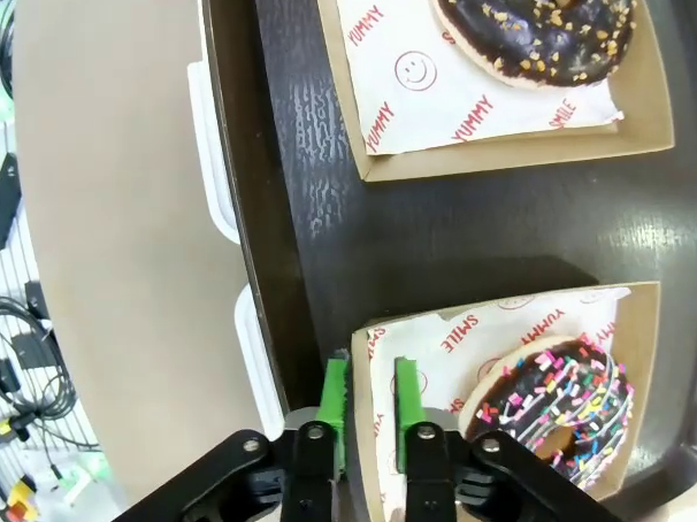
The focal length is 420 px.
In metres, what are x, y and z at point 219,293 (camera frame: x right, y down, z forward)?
(-0.129, 0.032, 0.403)

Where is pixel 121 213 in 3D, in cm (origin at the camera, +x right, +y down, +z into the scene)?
(-23.4, -5.0, 38.5)

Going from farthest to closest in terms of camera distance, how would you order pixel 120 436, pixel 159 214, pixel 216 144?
pixel 120 436, pixel 159 214, pixel 216 144

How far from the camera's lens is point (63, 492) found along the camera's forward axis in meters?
0.523

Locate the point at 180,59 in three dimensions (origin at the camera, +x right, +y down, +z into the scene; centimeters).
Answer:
(-16.8, -20.2, 35.9)

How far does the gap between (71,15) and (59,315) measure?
350 millimetres

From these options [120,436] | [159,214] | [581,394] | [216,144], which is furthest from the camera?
[120,436]

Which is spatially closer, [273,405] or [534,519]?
[534,519]

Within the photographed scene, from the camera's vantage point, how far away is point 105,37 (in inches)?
13.73

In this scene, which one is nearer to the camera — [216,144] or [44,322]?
[216,144]

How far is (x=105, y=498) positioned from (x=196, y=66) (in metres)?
0.709

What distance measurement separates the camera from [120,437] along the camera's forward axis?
429mm

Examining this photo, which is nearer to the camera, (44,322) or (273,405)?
(273,405)

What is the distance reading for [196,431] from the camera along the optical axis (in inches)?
16.92

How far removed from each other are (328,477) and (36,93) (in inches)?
19.94

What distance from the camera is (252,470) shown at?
9.0 cm

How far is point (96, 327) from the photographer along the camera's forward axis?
0.404 meters

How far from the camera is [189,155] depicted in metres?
0.377

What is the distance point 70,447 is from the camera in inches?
23.05

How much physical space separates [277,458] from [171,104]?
14.73 inches

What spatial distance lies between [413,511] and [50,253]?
0.475 metres

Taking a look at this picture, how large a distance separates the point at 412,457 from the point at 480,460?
0.017 meters

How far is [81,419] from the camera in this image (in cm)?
58.2
